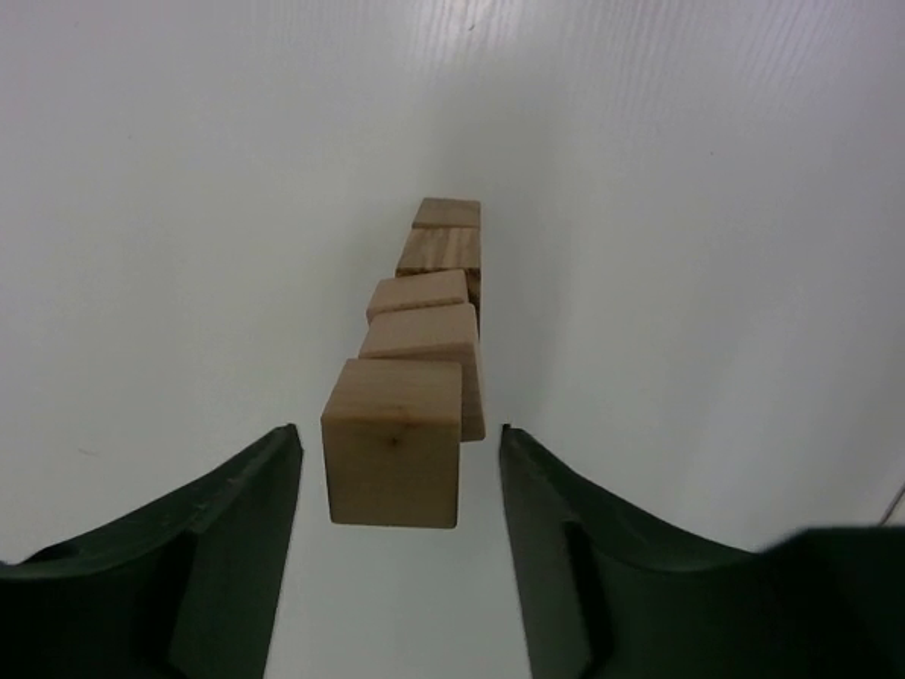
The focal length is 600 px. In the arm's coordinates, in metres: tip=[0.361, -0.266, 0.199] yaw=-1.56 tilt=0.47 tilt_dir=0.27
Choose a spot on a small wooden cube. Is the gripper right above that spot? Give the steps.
Small wooden cube: pixel (430, 289)
Spot straight below the gripper: (397, 439)
Gap right in the image ≈ 0.002 m
Gap up in the image ≈ 0.023 m
Image right, in the arm's axes = (cos(yaw), sin(yaw)) = (cos(-1.56), sin(-1.56)) = (0.011, -1.000)
Image up, in the arm's axes = (-sin(yaw), cos(yaw)) = (1.000, 0.011)
Move = gap right × image right + gap up × image up = 0.002 × (0.011, -1.000) + 0.023 × (1.000, 0.011) = (0.023, -0.002) m
Target = tip + move = (0.361, -0.266) + (0.023, -0.002) = (0.384, -0.268) m
Distance to move = √(0.023² + (-0.002)²) = 0.023 m
Lined up (within 0.02 m)? 0.023 ≥ 0.02, so no
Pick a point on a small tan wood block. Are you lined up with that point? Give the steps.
Small tan wood block: pixel (438, 211)
Spot straight below the gripper: (397, 439)
Gap right in the image ≈ -0.006 m (measured parallel to the ground, though from here the point appears right of the landing spot)
Gap up in the image ≈ 0.030 m
Image right, in the arm's axes = (cos(yaw), sin(yaw)) = (cos(-1.56), sin(-1.56)) = (0.011, -1.000)
Image up, in the arm's axes = (-sin(yaw), cos(yaw)) = (1.000, 0.011)
Move = gap right × image right + gap up × image up = -0.006 × (0.011, -1.000) + 0.030 × (1.000, 0.011) = (0.030, 0.006) m
Target = tip + move = (0.361, -0.266) + (0.030, 0.006) = (0.391, -0.260) m
Distance to move = √(0.030² + 0.006²) = 0.031 m
Lined up (within 0.02 m)? 0.031 ≥ 0.02, so no
